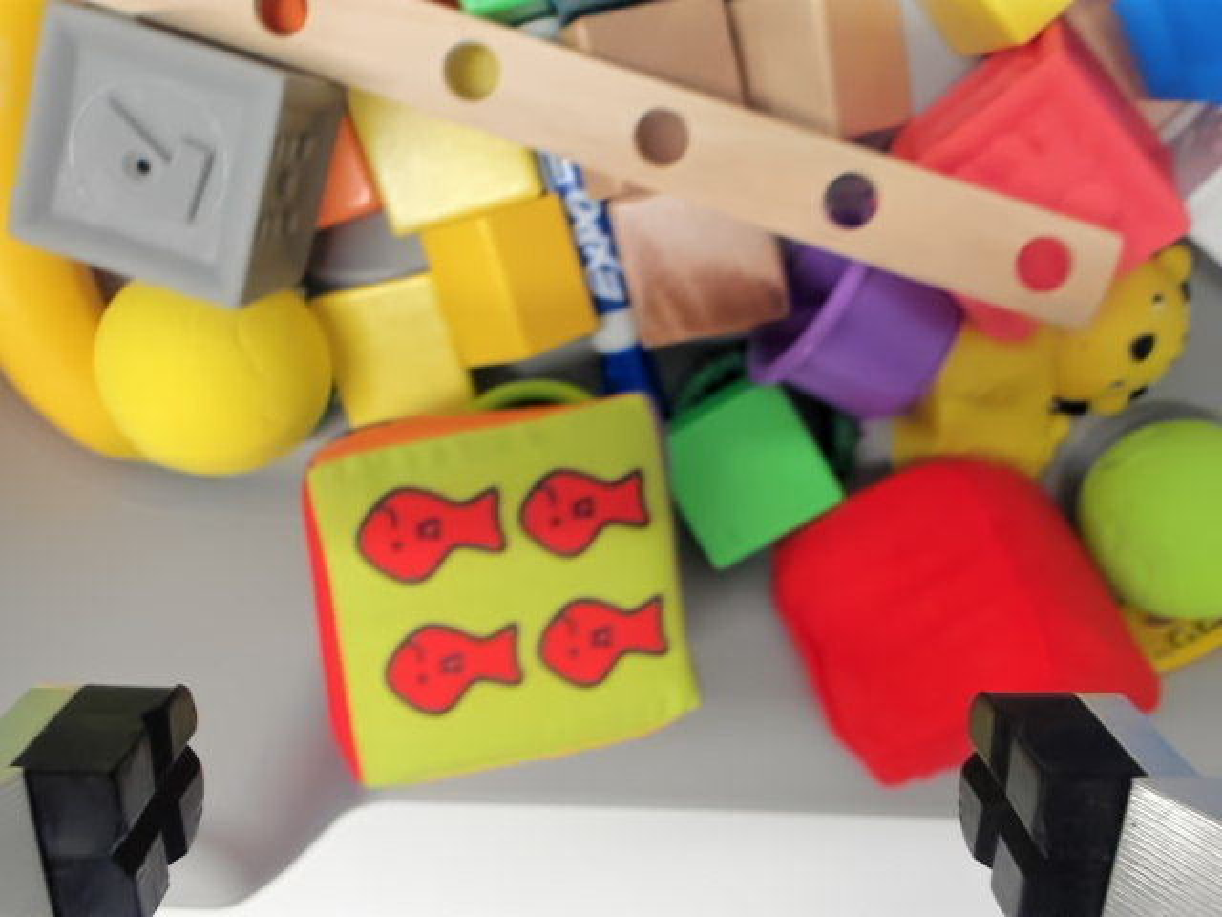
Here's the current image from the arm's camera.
the soft fabric cube @ (493,549)-the yellow ball closer to camera: soft fabric cube
the soft fabric cube @ (493,549) est. width (cm): 7.9
depth at the small green cube @ (753,478) (cm): 28.9
